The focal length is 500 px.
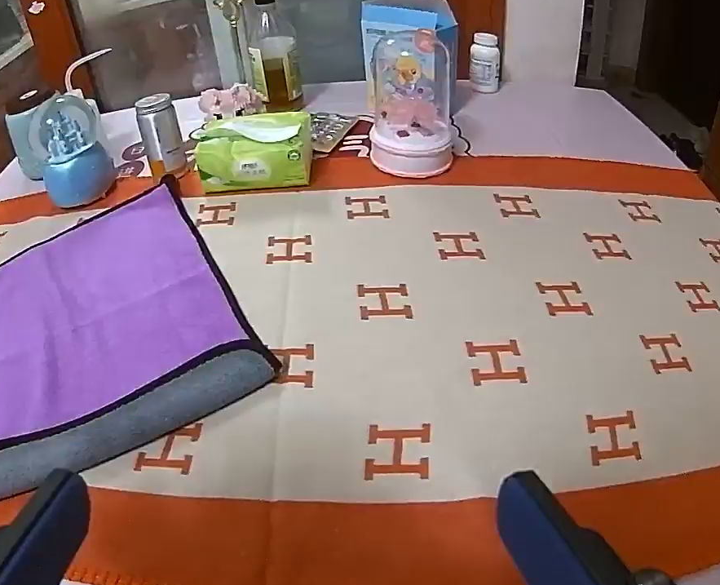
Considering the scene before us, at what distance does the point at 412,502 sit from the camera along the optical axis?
0.320 m

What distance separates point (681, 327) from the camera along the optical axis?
42.5 centimetres

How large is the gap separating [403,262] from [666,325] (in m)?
0.277

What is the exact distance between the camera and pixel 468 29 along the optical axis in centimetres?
80.0

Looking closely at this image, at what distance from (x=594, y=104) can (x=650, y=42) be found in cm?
295.4

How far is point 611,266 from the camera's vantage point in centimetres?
48.7

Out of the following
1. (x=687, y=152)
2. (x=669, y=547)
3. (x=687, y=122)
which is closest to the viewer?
(x=669, y=547)

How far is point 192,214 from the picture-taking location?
0.566m

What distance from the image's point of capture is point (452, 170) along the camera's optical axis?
0.618 m

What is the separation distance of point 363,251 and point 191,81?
0.625 m

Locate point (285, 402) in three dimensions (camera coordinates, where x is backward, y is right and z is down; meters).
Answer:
(-0.380, -0.057, 0.086)

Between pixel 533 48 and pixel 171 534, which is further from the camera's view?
pixel 533 48

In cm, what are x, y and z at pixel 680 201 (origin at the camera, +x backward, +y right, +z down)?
(-58.3, 44.9, -13.3)

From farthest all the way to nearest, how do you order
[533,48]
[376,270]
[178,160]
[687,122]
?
[687,122]
[533,48]
[178,160]
[376,270]

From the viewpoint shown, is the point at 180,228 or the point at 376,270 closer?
the point at 376,270

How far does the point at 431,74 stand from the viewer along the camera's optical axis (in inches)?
22.88

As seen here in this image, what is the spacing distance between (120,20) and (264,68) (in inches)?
14.13

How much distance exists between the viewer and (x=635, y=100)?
2835 mm

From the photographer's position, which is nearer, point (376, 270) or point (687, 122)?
point (376, 270)

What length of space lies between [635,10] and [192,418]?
150.07 inches

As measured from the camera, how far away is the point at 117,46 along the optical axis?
80.6cm

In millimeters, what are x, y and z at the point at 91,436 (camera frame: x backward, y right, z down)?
(-339, -209, 112)

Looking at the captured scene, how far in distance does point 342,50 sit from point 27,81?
0.680 meters
